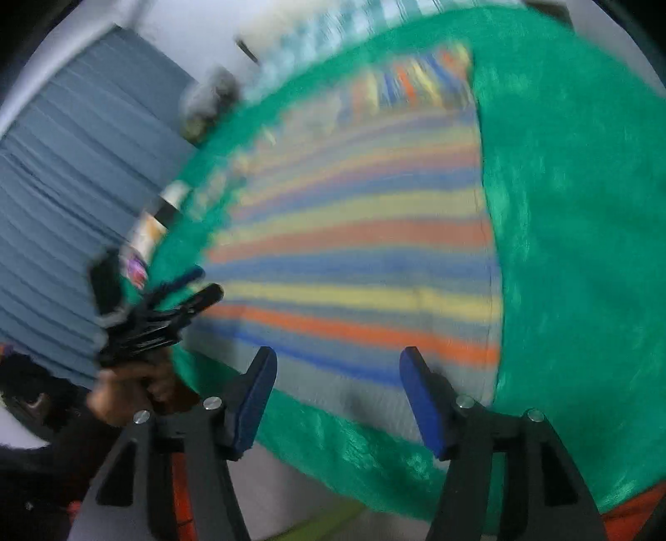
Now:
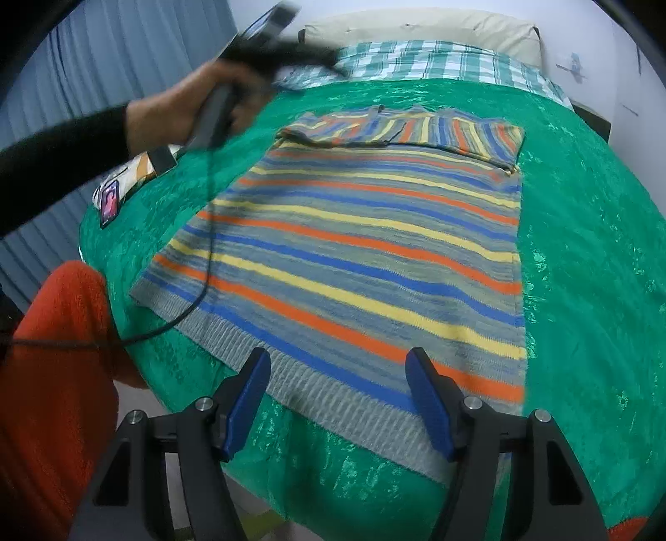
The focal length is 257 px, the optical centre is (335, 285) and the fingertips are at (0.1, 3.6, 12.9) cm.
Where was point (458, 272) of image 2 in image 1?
[425, 234]
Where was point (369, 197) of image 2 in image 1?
[336, 187]
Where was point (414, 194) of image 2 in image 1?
[374, 167]
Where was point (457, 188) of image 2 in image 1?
[413, 143]
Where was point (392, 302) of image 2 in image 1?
[366, 288]
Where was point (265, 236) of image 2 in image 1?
[259, 259]
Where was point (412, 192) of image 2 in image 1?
[372, 166]
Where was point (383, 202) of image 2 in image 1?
[348, 186]
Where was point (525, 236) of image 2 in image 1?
[491, 168]
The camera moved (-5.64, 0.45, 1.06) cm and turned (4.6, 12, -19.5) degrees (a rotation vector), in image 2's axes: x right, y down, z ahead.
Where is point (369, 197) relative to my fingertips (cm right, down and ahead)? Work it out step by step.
Match in image 1: (336, 187)
Lens distortion: small
Corrected for the turn = (336, 187) rotated by (-4.6, -12, 19.5) degrees = (312, 206)
Parallax in x = 312 - 369 = -57 px
Pixels from centre = 312 - 335 = -23 px
Depth = (focal length * move right - pixels from centre * move ahead) / parallax = (257 * (-5.64) - (-23) * 1.06) / (-57) = (-1449.48 - (-24.38)) / (-57) = -1425.1 / (-57) = 25.0 cm
Right of the camera: about 3.5 cm
Down from the camera: about -9.0 cm
From the fingertips = (right, down, depth) - fingertips = (3.5, -9.0, 25.0) - (0.1, 3.6, 12.9) = (3.4, -12.6, 12.1) cm
If I closed now, would that point be between the fingertips? no
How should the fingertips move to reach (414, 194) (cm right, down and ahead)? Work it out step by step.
Match in image 1: (374, 167)
Lens distortion: small
Corrected for the turn = (374, 167) rotated by (-4.6, -12, 19.5) degrees = (352, 203)
Parallax in x = 352 - 414 = -62 px
Pixels from centre = 352 - 335 = 17 px
Depth = (focal length * move right - pixels from centre * move ahead) / parallax = (257 * (-5.64) - 17 * 1.06) / (-62) = (-1449.48 - 18.02) / (-62) = -1467.5 / (-62) = 23.7 cm
Right of the camera: about 7.9 cm
Down from the camera: about -9.1 cm
From the fingertips = (right, down, depth) - fingertips = (7.9, -9.1, 23.7) - (0.1, 3.6, 12.9) = (7.8, -12.7, 10.8) cm
If I closed now, would that point be between the fingertips? no
